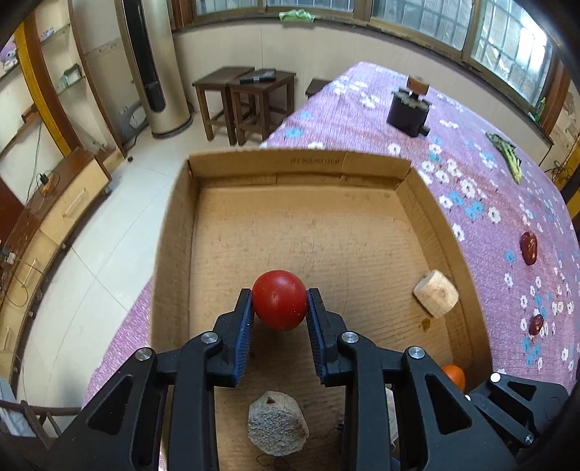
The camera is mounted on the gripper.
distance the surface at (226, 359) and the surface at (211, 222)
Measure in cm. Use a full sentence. The segment joining the surface at (226, 359) and the surface at (211, 222) has a length of 11.4 centimeters.
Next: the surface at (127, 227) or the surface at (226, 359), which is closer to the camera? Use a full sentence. Of the surface at (127, 227) and the surface at (226, 359), the shallower in depth is the surface at (226, 359).
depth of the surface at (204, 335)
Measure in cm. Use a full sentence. The surface at (204, 335) lies at roughly 7.9 centimeters from the camera.
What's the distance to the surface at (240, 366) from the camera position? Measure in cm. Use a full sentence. The camera is separated from the surface at (240, 366) by 7.3 centimeters.
